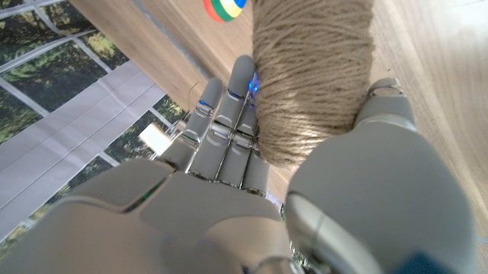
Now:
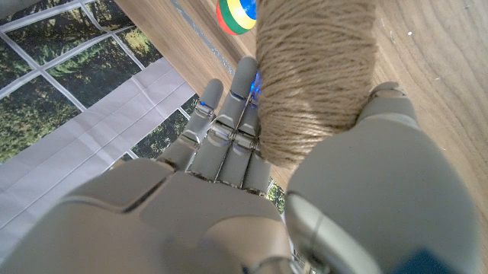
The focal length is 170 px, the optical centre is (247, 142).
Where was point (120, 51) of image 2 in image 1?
[83, 54]
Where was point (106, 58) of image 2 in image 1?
[68, 62]
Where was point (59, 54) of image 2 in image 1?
[12, 58]
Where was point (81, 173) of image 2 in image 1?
[48, 179]
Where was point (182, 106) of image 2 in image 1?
[154, 106]
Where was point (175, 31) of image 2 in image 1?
[143, 34]
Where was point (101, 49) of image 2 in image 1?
[61, 53]
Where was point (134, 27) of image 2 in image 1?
[96, 30]
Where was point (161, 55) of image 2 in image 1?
[127, 59]
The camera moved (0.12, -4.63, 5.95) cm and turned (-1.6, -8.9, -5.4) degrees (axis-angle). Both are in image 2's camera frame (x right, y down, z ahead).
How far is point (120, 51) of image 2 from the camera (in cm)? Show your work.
Same point in image 1: (83, 54)
Lens distortion: small, but non-square pixels can throw off triangulation
Depth: about 53.3 cm
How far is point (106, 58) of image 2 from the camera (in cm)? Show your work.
Same point in image 1: (68, 62)
Lens distortion: small, but non-square pixels can throw off triangulation
Depth: about 51.3 cm
